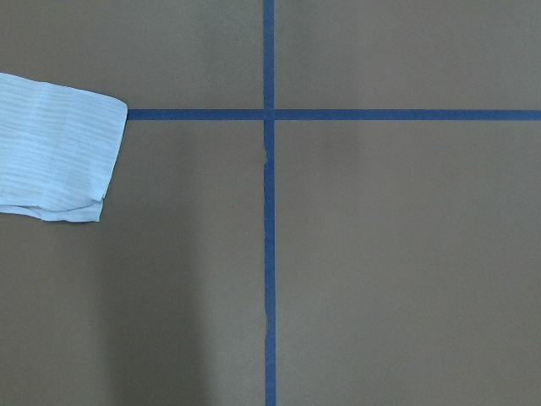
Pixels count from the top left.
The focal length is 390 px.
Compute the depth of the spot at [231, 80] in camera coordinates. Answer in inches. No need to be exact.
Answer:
14 inches
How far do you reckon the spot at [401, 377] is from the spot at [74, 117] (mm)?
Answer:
382 millimeters
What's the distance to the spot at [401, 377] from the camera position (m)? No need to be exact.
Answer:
0.37 meters
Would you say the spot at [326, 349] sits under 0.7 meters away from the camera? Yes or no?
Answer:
Yes
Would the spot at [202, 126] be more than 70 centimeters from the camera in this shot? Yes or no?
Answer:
No
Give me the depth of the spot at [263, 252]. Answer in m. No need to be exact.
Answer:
0.36 meters
